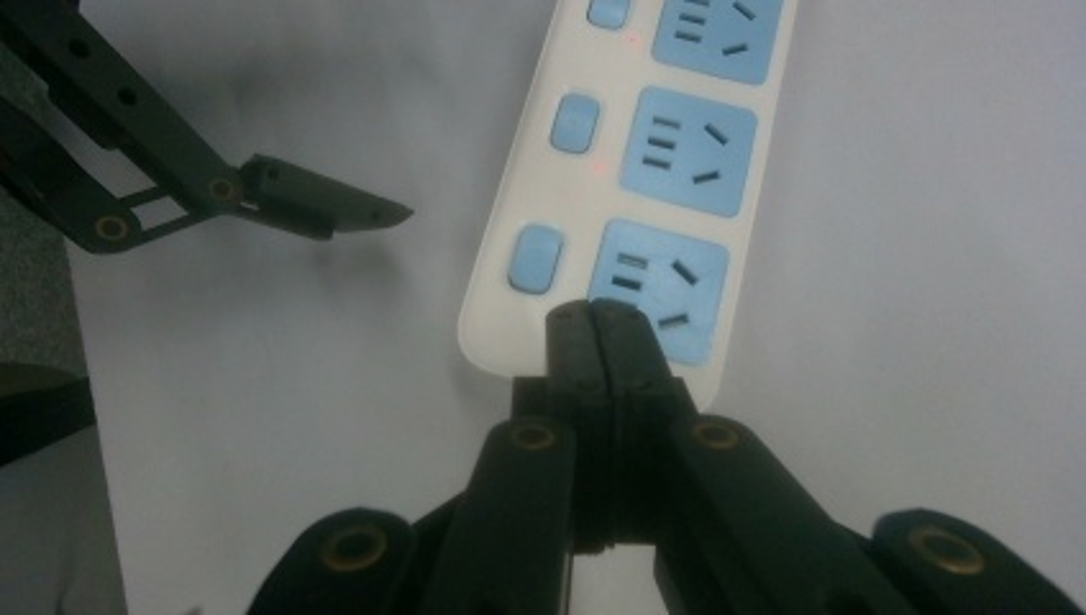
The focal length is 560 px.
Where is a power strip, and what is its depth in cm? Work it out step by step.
Location: (621, 224)
Edge pixels: (508, 159), (754, 209)
Apparent size = √((754 − 508)² + (209 − 159)²) = 251 px
Actual size ≈ 7.0 cm
Depth = focal length × actual size ÷ apparent size = 560 × 7.0 ÷ 251 = 15.6 cm
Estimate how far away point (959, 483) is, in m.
0.168
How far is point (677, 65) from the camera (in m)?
0.163
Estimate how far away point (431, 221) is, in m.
0.185
